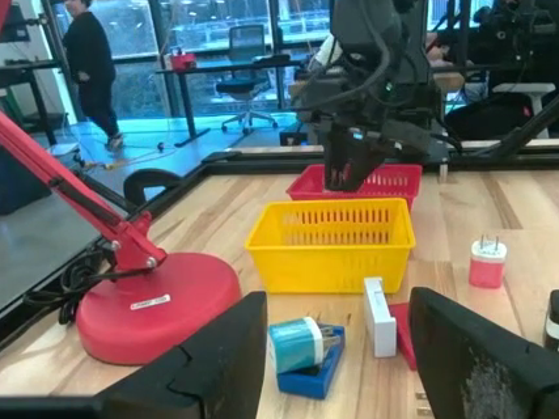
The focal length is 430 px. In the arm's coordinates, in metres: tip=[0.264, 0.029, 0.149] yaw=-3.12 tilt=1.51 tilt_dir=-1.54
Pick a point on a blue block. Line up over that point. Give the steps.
Blue block: pixel (303, 384)
Going straight down, the gripper lands: below the image
Error right in the image ≈ -0.024 m
Error up in the image ≈ 0.133 m
Image right, in the arm's axes = (cos(yaw), sin(yaw)) = (cos(-3.12), sin(-3.12)) = (-1.000, -0.022)
Image up, in the arm's axes = (-sin(yaw), cos(yaw)) = (0.022, -1.000)
Move = error right × image right + error up × image up = -0.024 × (-1.000, -0.022) + 0.133 × (0.022, -1.000) = (0.027, -0.132) m
Goal = tip + move = (0.264, 0.029) + (0.027, -0.132) = (0.291, -0.103) m
Distance to move = √(0.027² + (-0.132)²) = 0.135 m
Lined up before the move (within 0.02 m)? 0.135 ≥ 0.02, so no
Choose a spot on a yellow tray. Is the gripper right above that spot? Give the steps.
Yellow tray: pixel (320, 265)
Going straight down, the gripper lands: below the image
Error right in the image ≈ -0.008 m
Error up in the image ≈ 0.245 m
Image right, in the arm's axes = (cos(yaw), sin(yaw)) = (cos(-3.12), sin(-3.12)) = (-1.000, -0.022)
Image up, in the arm's axes = (-sin(yaw), cos(yaw)) = (0.022, -1.000)
Move = error right × image right + error up × image up = -0.008 × (-1.000, -0.022) + 0.245 × (0.022, -1.000) = (0.013, -0.245) m
Goal = tip + move = (0.264, 0.029) + (0.013, -0.245) = (0.277, -0.216) m
Distance to move = √(0.013² + (-0.245)²) = 0.245 m
Lined up (within 0.02 m)? 0.245 ≥ 0.02, so no
